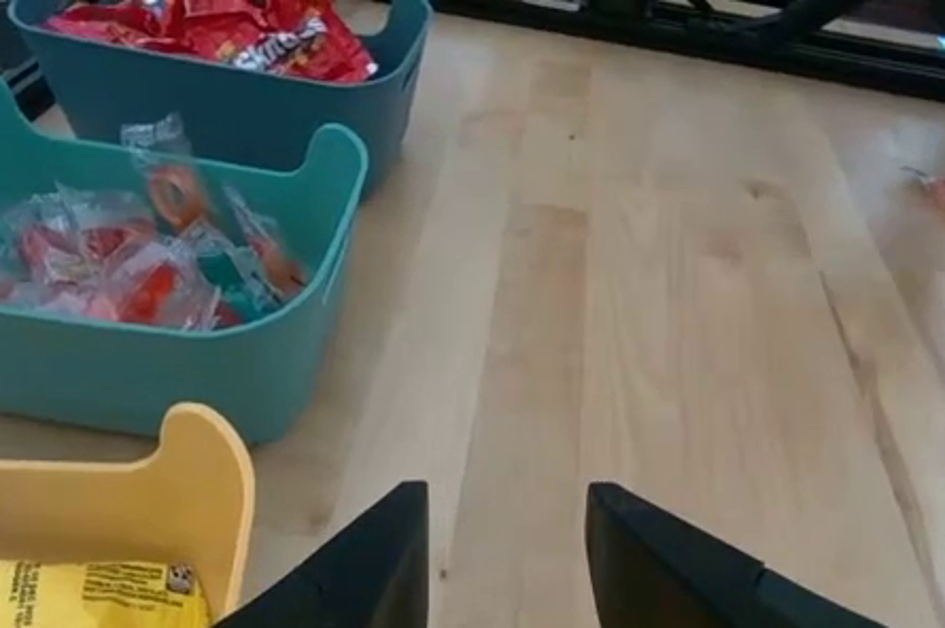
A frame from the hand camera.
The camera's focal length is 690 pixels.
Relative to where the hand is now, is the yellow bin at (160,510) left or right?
left
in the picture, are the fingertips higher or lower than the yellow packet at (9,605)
Higher
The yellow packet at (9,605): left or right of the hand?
left
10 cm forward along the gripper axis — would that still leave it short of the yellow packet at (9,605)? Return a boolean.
False
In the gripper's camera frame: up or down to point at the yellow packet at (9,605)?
down
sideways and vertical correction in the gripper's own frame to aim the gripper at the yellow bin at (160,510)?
Left: 10.2 cm, down: 5.1 cm
